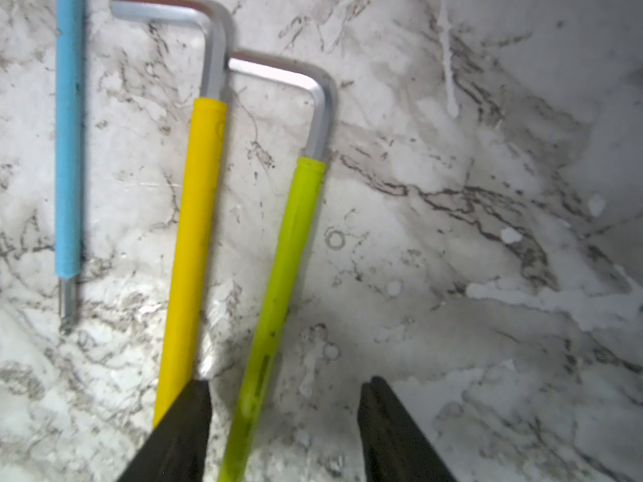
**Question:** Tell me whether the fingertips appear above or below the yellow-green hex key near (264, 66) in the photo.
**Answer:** below

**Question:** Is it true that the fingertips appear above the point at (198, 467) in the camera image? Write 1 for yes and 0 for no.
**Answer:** 1

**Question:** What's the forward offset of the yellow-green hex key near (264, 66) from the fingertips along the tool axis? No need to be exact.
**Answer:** ~4 cm

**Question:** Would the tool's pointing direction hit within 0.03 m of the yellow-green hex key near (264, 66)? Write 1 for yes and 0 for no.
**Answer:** 0

